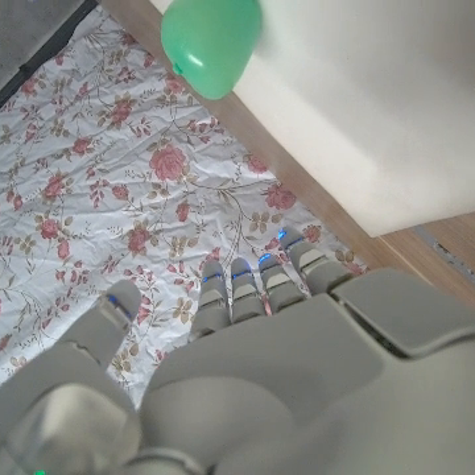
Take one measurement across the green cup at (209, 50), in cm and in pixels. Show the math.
True span ≈ 6.7 cm
Edge pixels: (164, 50), (252, 50)
Span in pixels = 252 - 164 = 88 px
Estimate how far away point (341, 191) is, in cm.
34.1
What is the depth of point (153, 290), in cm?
62.2
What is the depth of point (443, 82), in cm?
15.1
